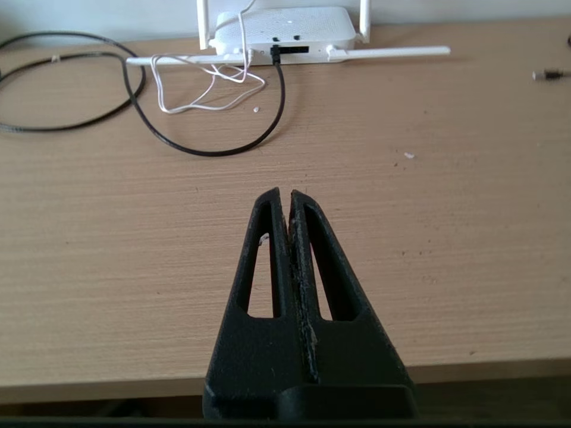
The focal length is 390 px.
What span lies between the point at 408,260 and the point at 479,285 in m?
0.06

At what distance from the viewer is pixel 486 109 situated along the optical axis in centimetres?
49.0

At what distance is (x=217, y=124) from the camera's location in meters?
0.46

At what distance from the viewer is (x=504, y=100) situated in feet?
1.65

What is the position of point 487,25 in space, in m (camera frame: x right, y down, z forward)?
(0.323, -0.303, 0.649)

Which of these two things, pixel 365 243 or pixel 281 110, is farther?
pixel 281 110

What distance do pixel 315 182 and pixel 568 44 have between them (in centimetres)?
48.9

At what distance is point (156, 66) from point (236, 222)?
326 mm

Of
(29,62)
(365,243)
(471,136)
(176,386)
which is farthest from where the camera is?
(29,62)

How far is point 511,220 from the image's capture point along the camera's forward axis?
14.49 inches

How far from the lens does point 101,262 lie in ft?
1.07

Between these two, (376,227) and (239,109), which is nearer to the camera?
(376,227)

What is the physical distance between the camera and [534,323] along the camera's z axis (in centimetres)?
29.9

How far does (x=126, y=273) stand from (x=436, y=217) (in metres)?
0.28

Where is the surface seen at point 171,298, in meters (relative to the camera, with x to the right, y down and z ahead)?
(-0.093, 0.069, 0.303)

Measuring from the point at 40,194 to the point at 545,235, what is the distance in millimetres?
485

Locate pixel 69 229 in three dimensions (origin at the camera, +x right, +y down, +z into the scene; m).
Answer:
(-0.205, 0.015, 0.348)

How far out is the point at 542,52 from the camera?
1.935ft

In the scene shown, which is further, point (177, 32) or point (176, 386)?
point (177, 32)

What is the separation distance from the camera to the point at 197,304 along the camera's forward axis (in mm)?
301

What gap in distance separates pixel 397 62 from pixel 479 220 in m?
0.30

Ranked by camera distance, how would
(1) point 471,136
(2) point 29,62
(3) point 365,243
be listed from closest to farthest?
(3) point 365,243, (1) point 471,136, (2) point 29,62

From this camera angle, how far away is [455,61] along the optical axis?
56.8cm
